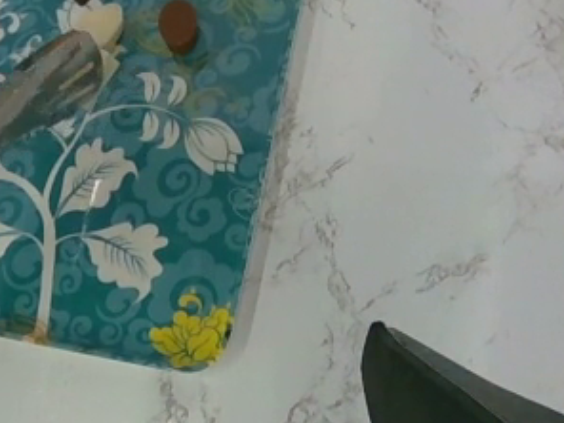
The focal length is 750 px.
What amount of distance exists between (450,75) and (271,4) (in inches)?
4.73

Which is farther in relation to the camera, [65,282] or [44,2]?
[44,2]

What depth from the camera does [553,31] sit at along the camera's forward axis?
1.474 ft

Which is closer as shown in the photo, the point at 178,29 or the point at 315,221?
the point at 315,221

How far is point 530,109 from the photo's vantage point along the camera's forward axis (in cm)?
43.5

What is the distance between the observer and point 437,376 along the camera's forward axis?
11.6 cm

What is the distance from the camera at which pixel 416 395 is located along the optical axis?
0.403ft

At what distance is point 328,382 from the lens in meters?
0.400

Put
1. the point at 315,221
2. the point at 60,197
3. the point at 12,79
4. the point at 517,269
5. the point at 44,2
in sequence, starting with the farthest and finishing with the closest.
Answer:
the point at 44,2 > the point at 60,197 > the point at 315,221 > the point at 517,269 > the point at 12,79

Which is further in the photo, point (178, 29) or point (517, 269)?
point (178, 29)

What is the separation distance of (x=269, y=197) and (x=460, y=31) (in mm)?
147

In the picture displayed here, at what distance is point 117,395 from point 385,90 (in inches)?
9.30

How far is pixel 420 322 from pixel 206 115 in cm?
17.7

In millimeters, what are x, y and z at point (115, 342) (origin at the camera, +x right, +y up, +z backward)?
(-97, -76, -422)

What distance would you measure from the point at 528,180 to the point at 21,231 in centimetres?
29.8

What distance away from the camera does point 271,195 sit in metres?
0.442

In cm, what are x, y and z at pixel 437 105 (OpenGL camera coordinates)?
(8.6, 6.0, -44.5)

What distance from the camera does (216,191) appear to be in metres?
0.444

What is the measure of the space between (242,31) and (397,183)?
0.462 ft

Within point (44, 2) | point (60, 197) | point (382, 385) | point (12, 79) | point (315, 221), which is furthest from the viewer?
point (44, 2)

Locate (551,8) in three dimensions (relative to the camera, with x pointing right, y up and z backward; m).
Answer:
(0.150, 0.115, -0.455)

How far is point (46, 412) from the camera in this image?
0.418 metres

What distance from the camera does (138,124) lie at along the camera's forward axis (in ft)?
1.535
